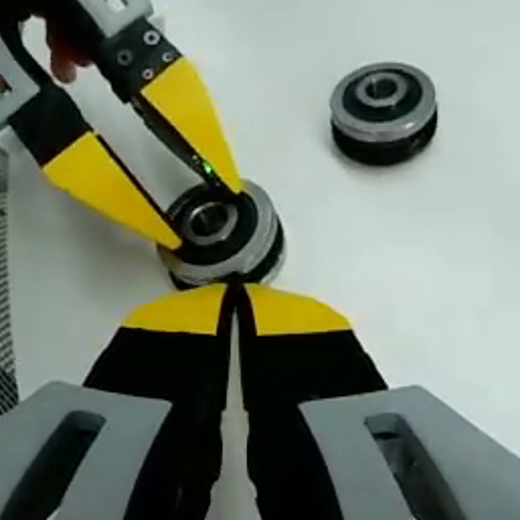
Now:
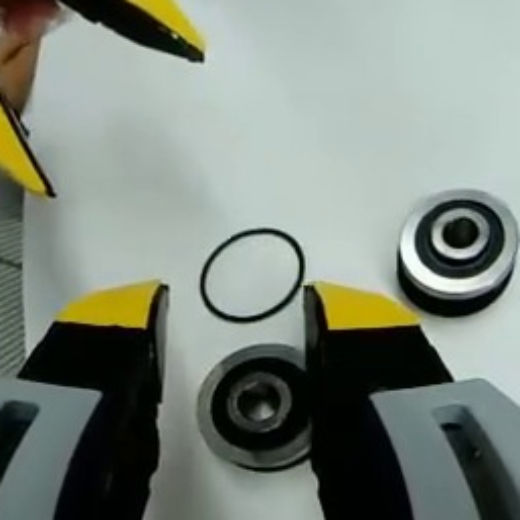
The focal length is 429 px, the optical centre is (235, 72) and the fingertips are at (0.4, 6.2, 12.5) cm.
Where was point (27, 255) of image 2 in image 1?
[12, 210]
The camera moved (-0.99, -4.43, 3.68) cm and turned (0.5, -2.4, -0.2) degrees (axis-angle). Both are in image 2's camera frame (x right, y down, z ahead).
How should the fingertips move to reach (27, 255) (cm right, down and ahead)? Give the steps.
Same point in image 1: (12, 210)
Lens distortion: too large to triangulate
Estimated depth ≈ 20.4 cm
Right of the camera ≈ -11.7 cm
Down from the camera ≈ 10.3 cm
From the fingertips = (right, down, depth) - fingertips = (-11.7, 10.3, 20.4) - (0.4, 6.2, 12.5) = (-12.1, 4.1, 7.9) cm
Is that point where the fingertips would close? no
